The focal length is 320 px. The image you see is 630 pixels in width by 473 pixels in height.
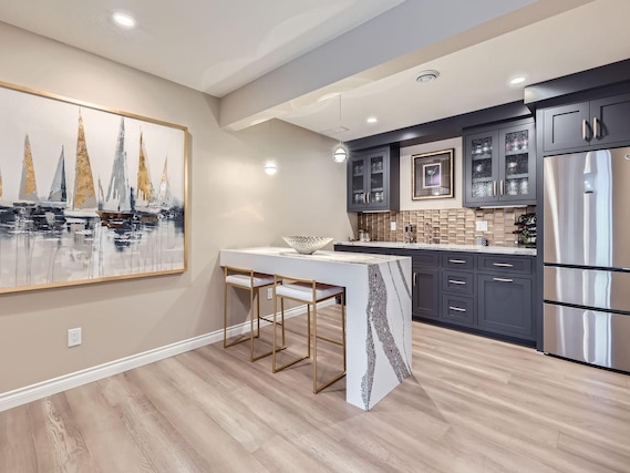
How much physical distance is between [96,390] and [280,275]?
1581 mm

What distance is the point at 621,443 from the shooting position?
1.81 metres

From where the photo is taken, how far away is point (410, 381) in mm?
2505

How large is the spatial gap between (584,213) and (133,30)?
12.4ft

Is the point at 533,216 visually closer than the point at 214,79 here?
No

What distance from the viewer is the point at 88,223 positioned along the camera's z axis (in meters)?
2.44

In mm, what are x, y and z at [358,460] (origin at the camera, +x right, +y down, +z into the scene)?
(221, 1153, 1669)

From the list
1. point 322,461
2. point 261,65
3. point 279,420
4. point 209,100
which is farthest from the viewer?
point 209,100

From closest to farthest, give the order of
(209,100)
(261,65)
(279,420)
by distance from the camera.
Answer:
(279,420) → (261,65) → (209,100)

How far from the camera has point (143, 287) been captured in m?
2.78

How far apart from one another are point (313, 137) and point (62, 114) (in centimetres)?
289

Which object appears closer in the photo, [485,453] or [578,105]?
[485,453]

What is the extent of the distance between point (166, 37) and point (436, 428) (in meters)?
3.12

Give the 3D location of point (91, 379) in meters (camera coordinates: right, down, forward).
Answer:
(-1.73, 1.10, 2.46)

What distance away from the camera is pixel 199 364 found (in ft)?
9.11

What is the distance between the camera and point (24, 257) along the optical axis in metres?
2.16

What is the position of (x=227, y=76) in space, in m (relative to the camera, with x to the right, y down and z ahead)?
(-0.78, -1.42, 2.87)

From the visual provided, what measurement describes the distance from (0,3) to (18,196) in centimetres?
116

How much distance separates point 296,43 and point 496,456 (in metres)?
2.85

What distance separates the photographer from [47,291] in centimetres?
227

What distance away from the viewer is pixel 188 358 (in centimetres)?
292

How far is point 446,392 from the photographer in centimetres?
233
